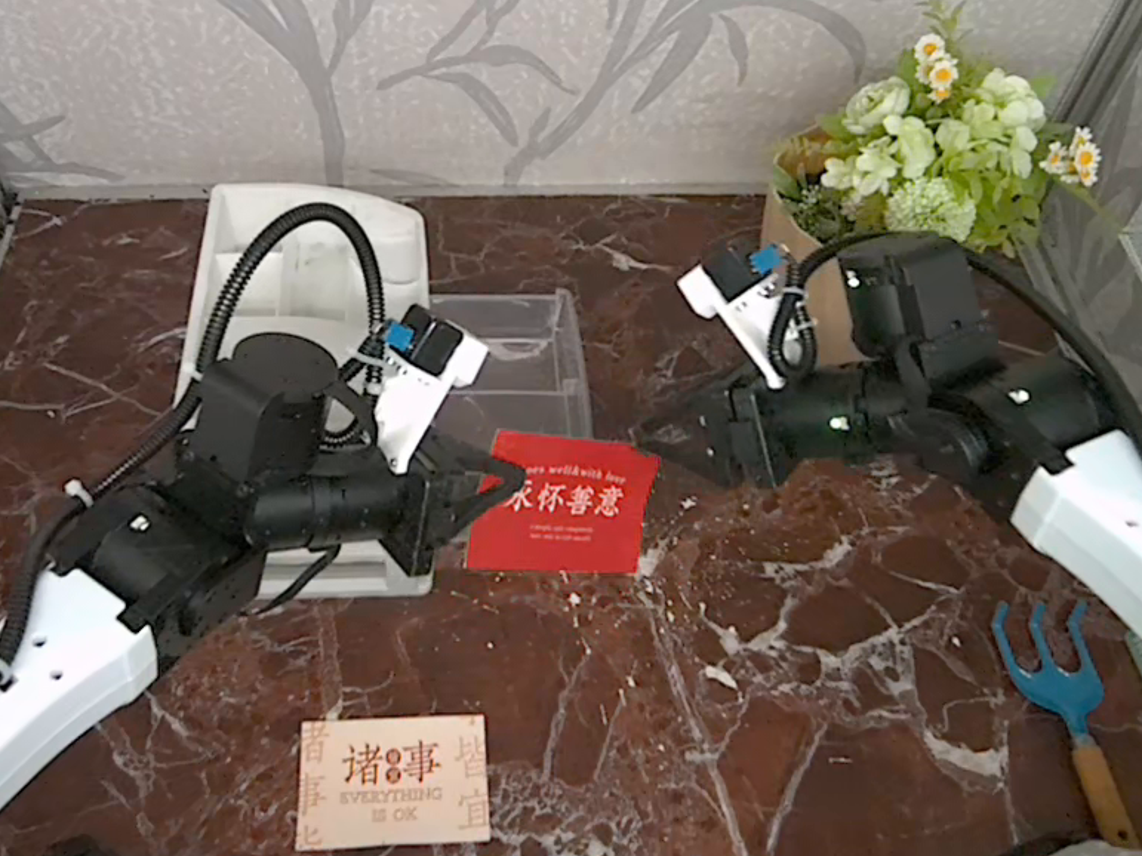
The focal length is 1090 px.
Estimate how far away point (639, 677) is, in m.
0.89
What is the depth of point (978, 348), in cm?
60.1
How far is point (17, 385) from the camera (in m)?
1.07
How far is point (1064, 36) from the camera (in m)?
1.12
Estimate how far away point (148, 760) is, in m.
0.85
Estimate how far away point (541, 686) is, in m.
0.88
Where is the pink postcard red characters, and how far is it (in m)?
(365, 781), 0.836 m
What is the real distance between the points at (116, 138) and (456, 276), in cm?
41.3
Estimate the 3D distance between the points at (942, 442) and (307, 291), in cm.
49.6
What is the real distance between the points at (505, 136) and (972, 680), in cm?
69.5
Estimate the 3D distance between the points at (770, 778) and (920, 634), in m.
0.18
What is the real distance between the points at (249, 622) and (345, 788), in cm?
15.9
